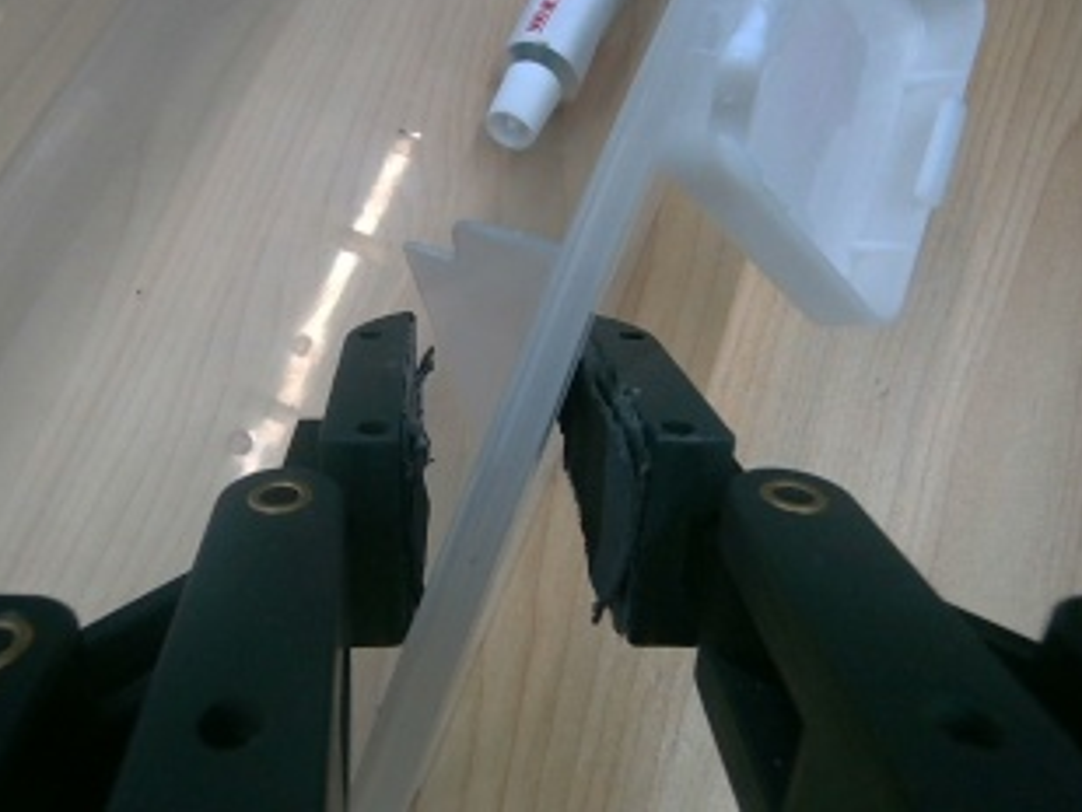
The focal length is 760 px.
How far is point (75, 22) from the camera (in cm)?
23.5
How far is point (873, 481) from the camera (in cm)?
16.1
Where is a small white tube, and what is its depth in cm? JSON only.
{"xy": [551, 61], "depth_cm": 18.3}
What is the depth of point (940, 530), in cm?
15.6
